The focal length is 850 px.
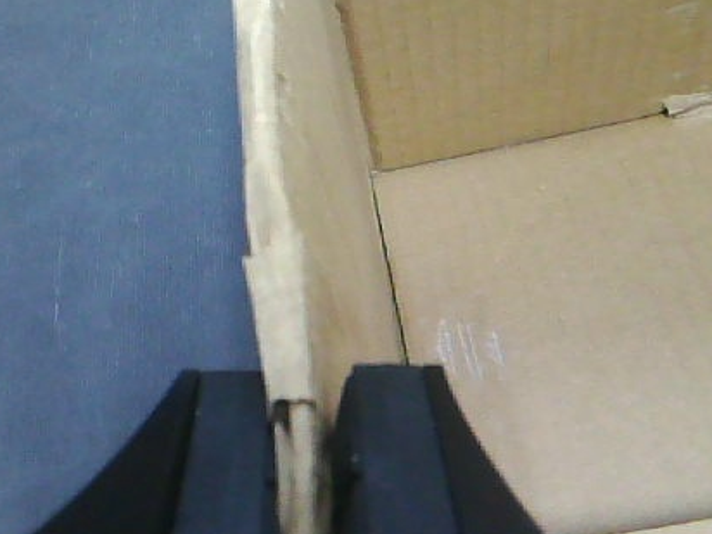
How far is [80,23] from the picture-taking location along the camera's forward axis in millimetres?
589

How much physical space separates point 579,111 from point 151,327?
252mm

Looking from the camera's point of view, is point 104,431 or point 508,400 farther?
point 104,431

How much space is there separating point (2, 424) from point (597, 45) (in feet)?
1.14

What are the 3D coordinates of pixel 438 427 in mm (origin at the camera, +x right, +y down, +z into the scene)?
(9, 17, 95)

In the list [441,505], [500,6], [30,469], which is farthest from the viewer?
[30,469]

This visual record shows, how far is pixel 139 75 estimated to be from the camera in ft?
1.82

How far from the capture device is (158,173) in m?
0.51

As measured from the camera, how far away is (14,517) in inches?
16.68

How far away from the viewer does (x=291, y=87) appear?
0.387 feet

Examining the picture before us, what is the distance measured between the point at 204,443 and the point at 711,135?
0.958 feet

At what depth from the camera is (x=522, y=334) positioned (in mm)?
304

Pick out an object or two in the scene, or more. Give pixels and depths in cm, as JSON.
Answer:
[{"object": "carton", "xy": [590, 317], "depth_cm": 30.6}]

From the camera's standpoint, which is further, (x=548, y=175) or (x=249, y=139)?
(x=548, y=175)

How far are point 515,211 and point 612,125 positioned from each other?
5.5 centimetres

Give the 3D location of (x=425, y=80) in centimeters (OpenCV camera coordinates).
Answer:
(2.5, -6.6, 29.8)

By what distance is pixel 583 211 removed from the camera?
12.81 inches

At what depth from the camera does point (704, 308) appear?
306mm
